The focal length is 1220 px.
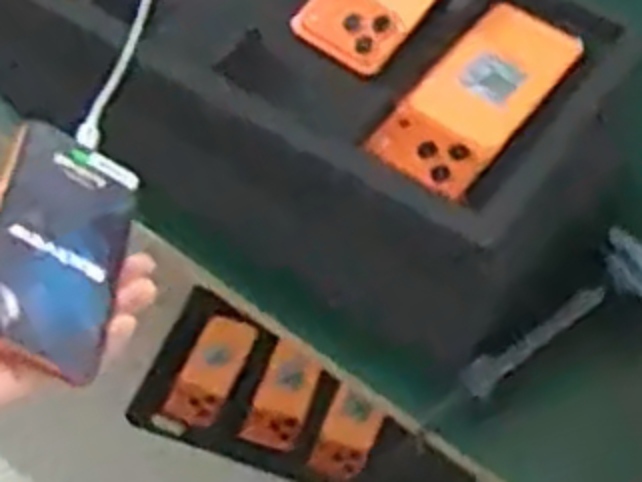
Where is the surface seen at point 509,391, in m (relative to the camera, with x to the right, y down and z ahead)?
(0.134, 0.107, 0.859)

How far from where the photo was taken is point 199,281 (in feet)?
5.470

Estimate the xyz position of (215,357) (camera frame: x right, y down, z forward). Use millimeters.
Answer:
(-140, 154, 1638)

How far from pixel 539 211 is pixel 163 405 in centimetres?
85.6

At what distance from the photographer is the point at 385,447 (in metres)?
1.552

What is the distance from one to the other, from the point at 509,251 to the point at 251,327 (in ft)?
2.573

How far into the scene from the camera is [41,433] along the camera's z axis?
1.629m

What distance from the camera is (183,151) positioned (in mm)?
902

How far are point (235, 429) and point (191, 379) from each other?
9.1 cm

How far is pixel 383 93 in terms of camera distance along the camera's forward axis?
2.682 ft

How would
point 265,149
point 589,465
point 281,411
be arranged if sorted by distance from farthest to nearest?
point 281,411 → point 265,149 → point 589,465

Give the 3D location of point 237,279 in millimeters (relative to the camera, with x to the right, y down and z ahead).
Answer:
(-63, 29, 930)

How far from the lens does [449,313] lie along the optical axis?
0.914 metres

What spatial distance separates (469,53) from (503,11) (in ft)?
0.161

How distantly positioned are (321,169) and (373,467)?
731 mm

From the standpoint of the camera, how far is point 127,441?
163.1 cm

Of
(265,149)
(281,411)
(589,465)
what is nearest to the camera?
(589,465)

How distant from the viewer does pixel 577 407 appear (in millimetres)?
832

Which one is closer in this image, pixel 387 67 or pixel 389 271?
pixel 387 67

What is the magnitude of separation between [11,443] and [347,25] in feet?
3.192

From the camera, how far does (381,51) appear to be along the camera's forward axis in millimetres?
832

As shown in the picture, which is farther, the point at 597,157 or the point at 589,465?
the point at 597,157

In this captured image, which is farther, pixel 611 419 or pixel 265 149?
pixel 265 149
